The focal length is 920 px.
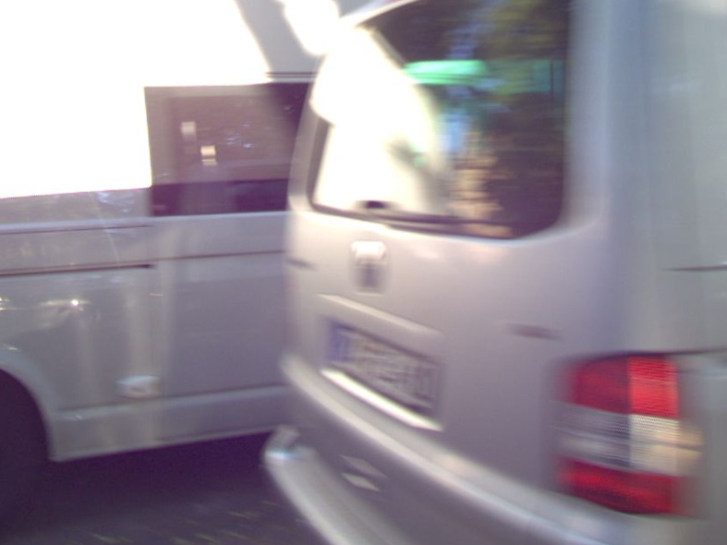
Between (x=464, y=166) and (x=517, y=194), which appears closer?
(x=517, y=194)

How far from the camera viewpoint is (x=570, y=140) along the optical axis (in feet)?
5.90

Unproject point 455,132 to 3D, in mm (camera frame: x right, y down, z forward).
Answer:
(215, -321, 2183)

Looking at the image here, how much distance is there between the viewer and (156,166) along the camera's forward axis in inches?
149

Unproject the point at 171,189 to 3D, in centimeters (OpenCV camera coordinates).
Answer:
(-82, -34, 387)

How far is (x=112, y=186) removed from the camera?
3725 mm

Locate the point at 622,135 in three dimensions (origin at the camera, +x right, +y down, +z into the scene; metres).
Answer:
(0.47, -0.25, 1.75)

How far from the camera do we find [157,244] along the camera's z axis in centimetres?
378

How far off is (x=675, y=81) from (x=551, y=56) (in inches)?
10.4

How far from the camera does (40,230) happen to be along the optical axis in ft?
11.8

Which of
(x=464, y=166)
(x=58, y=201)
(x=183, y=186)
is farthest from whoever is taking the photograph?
(x=183, y=186)

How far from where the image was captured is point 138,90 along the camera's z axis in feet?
12.5

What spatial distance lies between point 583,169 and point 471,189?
343 millimetres

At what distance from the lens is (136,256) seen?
374 centimetres

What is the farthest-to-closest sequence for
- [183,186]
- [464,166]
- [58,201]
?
[183,186] > [58,201] > [464,166]

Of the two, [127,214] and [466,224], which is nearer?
[466,224]

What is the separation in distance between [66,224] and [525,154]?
2292 millimetres

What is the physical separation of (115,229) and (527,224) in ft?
7.49

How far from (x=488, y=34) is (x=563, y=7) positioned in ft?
0.68

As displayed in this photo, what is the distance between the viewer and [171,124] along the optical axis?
3774mm

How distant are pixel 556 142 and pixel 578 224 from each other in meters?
0.16

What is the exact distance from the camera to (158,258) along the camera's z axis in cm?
379

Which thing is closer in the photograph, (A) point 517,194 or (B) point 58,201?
(A) point 517,194
